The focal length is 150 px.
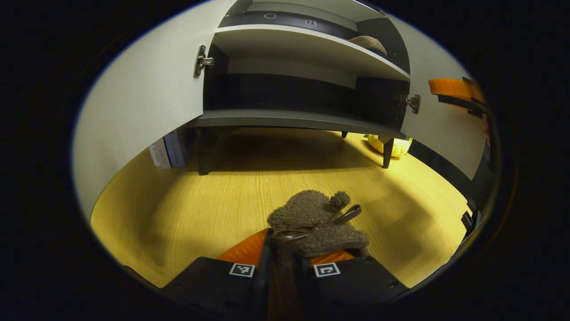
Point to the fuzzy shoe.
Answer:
(317, 223)

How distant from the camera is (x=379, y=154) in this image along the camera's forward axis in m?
0.432

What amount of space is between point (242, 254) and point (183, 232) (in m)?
0.123

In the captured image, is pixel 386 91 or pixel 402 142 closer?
pixel 386 91

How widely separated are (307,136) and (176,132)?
403mm

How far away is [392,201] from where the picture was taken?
0.228 m

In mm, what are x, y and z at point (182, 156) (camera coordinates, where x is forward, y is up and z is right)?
(255, 17, -224)

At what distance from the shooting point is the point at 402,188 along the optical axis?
10.50 inches

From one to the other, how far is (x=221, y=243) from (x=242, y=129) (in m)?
0.443

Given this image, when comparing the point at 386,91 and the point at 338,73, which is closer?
the point at 386,91

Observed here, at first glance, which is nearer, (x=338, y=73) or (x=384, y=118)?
(x=384, y=118)

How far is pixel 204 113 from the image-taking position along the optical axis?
0.198 metres

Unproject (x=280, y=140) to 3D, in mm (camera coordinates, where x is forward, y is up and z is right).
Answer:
(436, 82, -12)

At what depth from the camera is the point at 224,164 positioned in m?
0.292

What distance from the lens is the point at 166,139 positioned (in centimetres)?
21.8

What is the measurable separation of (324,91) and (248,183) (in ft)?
1.409

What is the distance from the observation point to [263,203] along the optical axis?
0.693 feet

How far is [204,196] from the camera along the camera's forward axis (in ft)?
0.668
